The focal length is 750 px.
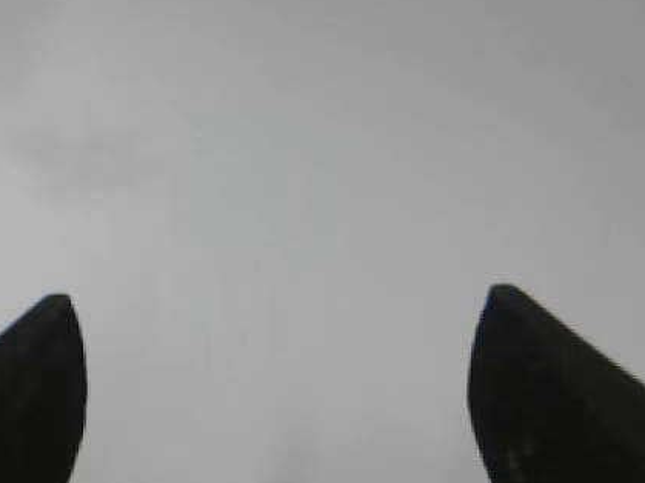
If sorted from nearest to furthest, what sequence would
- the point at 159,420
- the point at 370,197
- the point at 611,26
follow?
the point at 159,420 → the point at 370,197 → the point at 611,26

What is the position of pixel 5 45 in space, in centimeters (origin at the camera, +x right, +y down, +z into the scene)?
(-13.4, -8.3, 31.0)

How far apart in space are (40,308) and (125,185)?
0.673ft

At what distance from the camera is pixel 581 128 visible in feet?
1.132

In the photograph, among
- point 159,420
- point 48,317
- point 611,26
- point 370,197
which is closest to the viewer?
point 48,317

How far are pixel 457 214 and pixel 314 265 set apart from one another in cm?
6.7

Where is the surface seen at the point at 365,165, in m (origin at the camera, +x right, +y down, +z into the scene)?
(0.019, -0.033, 0.326)

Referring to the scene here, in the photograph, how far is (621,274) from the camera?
13.20 inches

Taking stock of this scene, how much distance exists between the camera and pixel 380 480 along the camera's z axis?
0.996ft

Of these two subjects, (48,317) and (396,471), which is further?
(396,471)

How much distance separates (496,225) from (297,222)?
8.6 cm

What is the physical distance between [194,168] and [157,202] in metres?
0.021

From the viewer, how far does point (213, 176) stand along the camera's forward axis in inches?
12.40

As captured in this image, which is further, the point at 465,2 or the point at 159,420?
the point at 465,2

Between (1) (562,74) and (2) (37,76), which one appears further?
(1) (562,74)

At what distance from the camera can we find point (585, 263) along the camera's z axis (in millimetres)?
334

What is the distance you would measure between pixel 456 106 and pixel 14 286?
0.201m

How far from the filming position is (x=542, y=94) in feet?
1.133

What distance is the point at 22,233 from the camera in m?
0.298

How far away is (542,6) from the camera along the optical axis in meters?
0.353

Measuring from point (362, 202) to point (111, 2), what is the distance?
0.458ft

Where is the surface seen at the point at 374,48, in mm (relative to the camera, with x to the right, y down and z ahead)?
(24, -87, 337)

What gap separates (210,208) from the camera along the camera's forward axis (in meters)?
0.312
